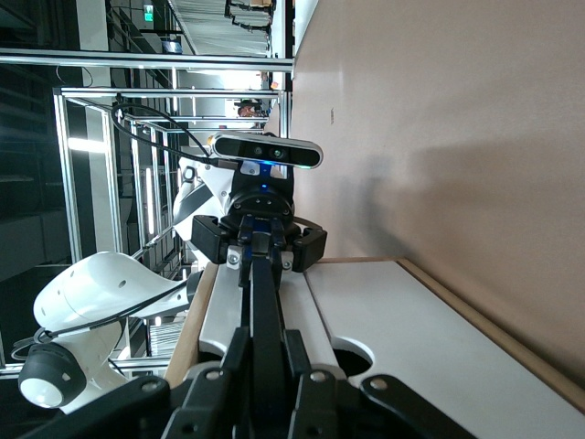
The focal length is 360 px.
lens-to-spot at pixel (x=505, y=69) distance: 21.9 centimetres
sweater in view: no
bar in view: yes
